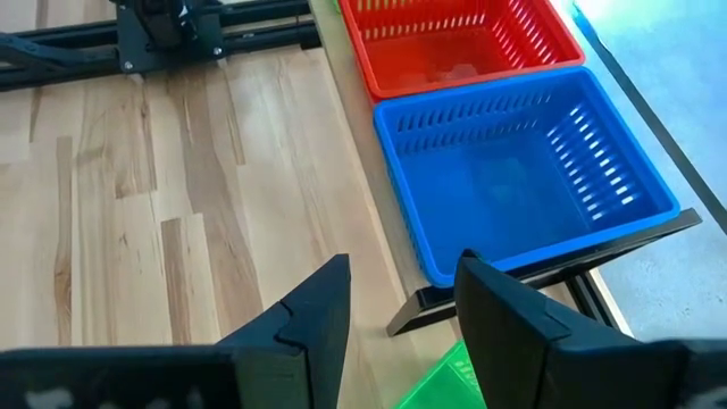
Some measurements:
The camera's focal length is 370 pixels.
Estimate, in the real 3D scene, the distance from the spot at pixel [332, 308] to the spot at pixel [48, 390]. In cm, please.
4.6 cm.
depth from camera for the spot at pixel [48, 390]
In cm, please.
3.5 cm.
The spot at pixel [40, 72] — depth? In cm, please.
44.8 cm.
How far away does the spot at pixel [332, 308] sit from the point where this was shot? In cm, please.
7.5 cm.
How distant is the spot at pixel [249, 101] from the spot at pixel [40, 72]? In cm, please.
25.1 cm.
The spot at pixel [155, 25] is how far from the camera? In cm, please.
43.3 cm.
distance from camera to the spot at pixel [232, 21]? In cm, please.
51.7 cm.
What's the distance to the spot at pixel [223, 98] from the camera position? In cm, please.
47.6 cm.
